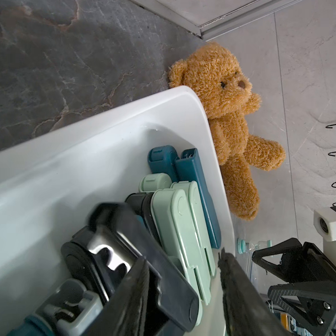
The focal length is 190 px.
<question>Right or left: which way to slide the gripper toward the brown teddy bear at (226, 96)?</question>
<answer>Right.</answer>
<question>Is the gripper going to be short of the brown teddy bear at (226, 96) even after moving 0.1 meters in the direction it points?</question>
<answer>Yes.</answer>
<question>Up or down, in the image from the gripper's camera, to point the fingers at the brown teddy bear at (226, 96)?</question>
<answer>Up.</answer>
